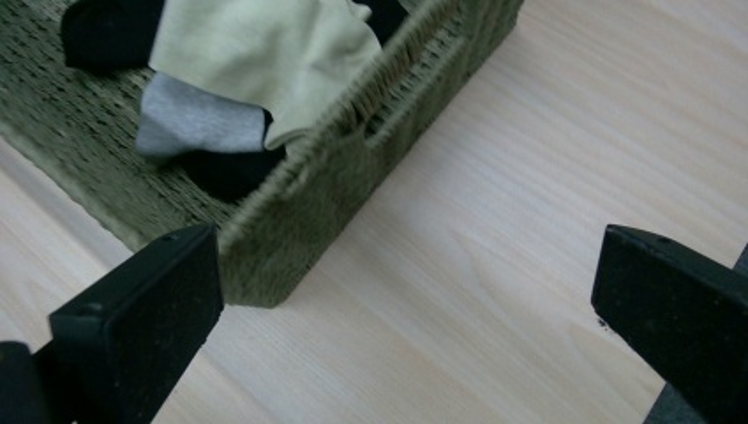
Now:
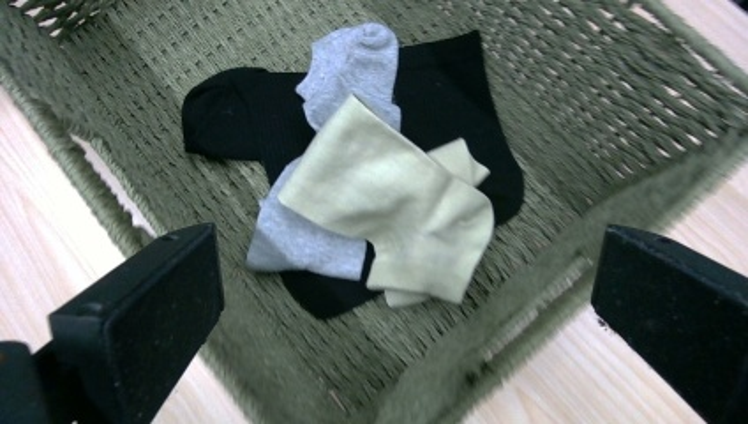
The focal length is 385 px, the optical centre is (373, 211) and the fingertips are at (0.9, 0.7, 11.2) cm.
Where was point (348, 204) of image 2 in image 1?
[221, 53]
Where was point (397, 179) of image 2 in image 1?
[261, 8]
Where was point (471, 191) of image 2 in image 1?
[348, 18]
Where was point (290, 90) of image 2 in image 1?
out of view
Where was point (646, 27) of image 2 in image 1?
out of view
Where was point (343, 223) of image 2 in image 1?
[224, 81]
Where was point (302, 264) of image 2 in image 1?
[196, 140]
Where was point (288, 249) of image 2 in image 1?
[178, 128]
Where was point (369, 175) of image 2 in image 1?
[233, 14]
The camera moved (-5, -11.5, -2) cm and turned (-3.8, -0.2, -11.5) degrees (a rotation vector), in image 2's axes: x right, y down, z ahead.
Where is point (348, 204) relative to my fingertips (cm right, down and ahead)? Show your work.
In image 1: (221, 53)
Lens distortion: small
With the camera's turn undone = (221, 53) rotated by (3.8, 0.2, 11.5) degrees = (256, -6)
Shift in y = -6 - 204 = -210 px
Pixels from centre = -6 - 211 = -217 px
Depth = (focal length * move down - pixels from centre * move ahead) / shift = (385 * (-11.5) - (-217) * (-2)) / (-210) = (-4427.5 - 434) / (-210) = -4861.5 / (-210) = 23.1 cm
Right of the camera = (x - centre x) * depth / focal length = (348 - 373) * 23.1 / 385 = -1.5 cm
Down from the camera = (y - centre y) * depth / focal length = (204 - 211) * 23.1 / 385 = -0.4 cm
Offset = (right, down, depth) - fingertips = (-1.5, -0.4, 23.1) - (0.9, 0.7, 11.2) = (-2.4, -1.1, 11.9) cm
Would the fingertips close on that exact spot? no
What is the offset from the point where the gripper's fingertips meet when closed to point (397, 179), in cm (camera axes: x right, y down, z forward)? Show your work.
In image 1: (261, 8)
Lens distortion: small
With the camera's turn undone = (261, 8) rotated by (3.8, 0.2, 11.5) degrees = (305, -45)
Shift in y = -45 - 179 = -224 px
Pixels from centre = -45 - 211 = -256 px
Depth = (focal length * move down - pixels from centre * move ahead) / shift = (385 * (-11.5) - (-256) * (-2)) / (-224) = (-4427.5 - 512) / (-224) = -4939.5 / (-224) = 22.1 cm
Right of the camera = (x - centre x) * depth / focal length = (397 - 373) * 22.1 / 385 = 1.4 cm
Down from the camera = (y - centre y) * depth / focal length = (179 - 211) * 22.1 / 385 = -1.8 cm
Offset = (right, down, depth) - fingertips = (1.4, -1.8, 22.1) - (0.9, 0.7, 11.2) = (0.5, -2.5, 10.9) cm
Would the fingertips close on that exact spot? no
